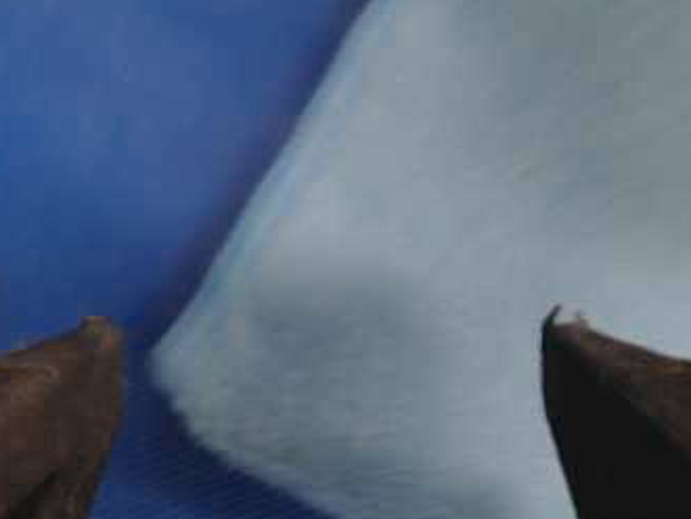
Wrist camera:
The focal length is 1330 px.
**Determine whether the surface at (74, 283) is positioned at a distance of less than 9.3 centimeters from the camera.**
Nope.

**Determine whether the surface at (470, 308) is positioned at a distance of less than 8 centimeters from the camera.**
Nope.

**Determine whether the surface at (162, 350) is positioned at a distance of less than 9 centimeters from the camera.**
Nope.

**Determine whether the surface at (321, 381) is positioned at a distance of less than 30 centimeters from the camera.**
Yep.

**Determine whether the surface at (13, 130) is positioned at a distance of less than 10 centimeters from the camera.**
Nope.

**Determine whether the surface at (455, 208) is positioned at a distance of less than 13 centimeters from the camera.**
Nope.

